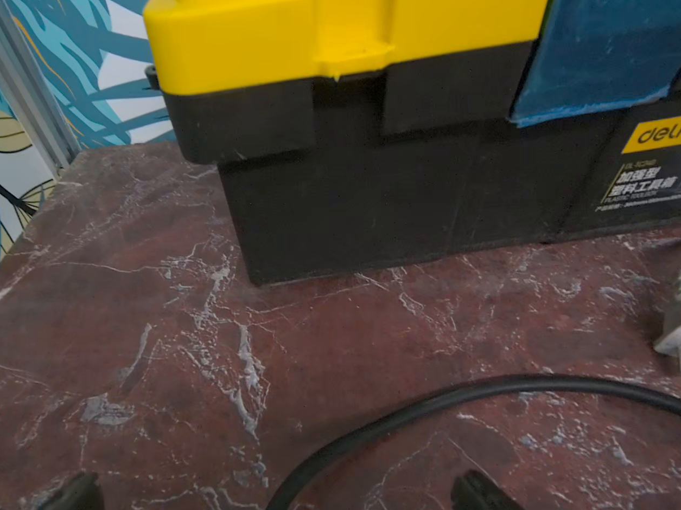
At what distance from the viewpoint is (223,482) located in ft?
0.510

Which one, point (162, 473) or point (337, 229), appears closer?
point (162, 473)

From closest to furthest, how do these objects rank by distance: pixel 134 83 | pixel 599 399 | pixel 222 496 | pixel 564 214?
1. pixel 222 496
2. pixel 599 399
3. pixel 564 214
4. pixel 134 83

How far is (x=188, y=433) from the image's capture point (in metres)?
0.169

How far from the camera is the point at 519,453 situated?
172 mm

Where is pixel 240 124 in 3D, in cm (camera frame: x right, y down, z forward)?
(-4.1, -4.8, 14.3)

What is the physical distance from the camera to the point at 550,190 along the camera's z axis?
22.5 cm

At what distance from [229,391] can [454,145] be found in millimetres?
160

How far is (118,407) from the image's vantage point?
0.175 m

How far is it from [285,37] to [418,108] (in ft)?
0.195

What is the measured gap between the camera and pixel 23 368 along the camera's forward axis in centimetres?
18.8

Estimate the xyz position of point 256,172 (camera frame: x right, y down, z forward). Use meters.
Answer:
(-0.040, -0.036, 0.168)

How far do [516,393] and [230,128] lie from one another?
0.576ft

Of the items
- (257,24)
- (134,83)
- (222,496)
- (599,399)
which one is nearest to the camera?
(257,24)

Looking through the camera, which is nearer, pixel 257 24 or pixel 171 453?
pixel 257 24

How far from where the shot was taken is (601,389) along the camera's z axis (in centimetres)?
19.2

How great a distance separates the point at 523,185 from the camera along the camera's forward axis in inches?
8.53

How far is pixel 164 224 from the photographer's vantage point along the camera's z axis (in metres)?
0.281

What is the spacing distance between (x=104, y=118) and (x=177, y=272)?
0.870 feet

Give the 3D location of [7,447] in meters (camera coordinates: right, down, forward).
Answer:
(-0.175, 0.095, 0.158)

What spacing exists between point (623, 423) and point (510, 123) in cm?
13.8

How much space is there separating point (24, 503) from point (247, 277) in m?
0.161

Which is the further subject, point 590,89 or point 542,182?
point 542,182
